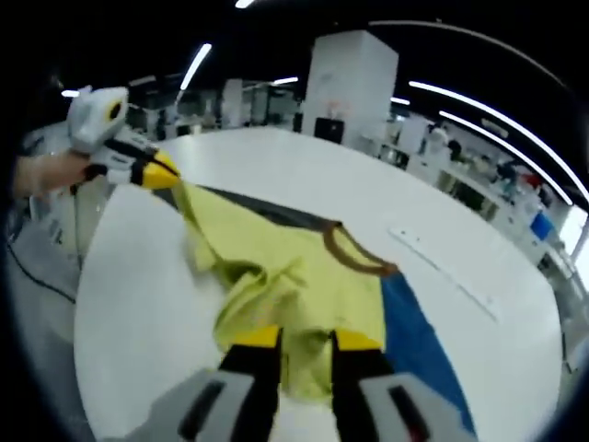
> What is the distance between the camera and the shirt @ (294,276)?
Approximately 9.2 inches
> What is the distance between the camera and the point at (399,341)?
Approximately 6.8 inches
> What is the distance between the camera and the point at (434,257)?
Approximately 12.2 inches
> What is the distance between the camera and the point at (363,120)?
Approximately 91.8 inches
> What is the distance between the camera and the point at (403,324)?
Approximately 7.5 inches
